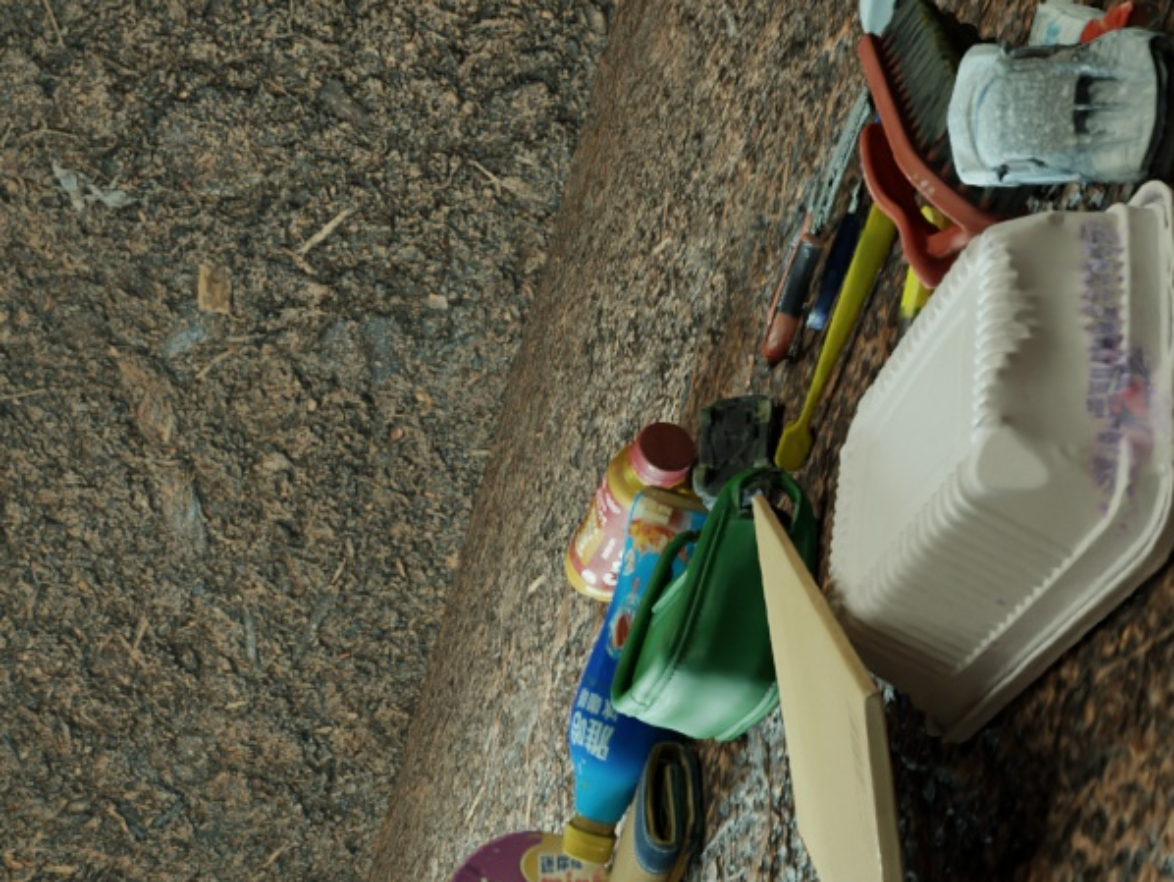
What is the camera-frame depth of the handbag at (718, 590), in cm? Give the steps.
Edges: (767, 464), (681, 735)
True span parallel to the image plane ≈ 14.1 cm
Apparent span = √((767 - 681)² + (735 - 464)²) = 284 px
Focal length ≈ 1800 px
Distance = focal length × true span / apparent span = 1800 × 14.1 / 284 = 89.4 cm
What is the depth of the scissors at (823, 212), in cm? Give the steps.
Edges: (865, 91), (774, 367)
True span parallel to the image plane ≈ 15.1 cm
Apparent span = √((865 - 774)² + (367 - 91)²) = 291 px
Distance = focal length × true span / apparent span = 1800 × 15.1 / 291 = 93.4 cm
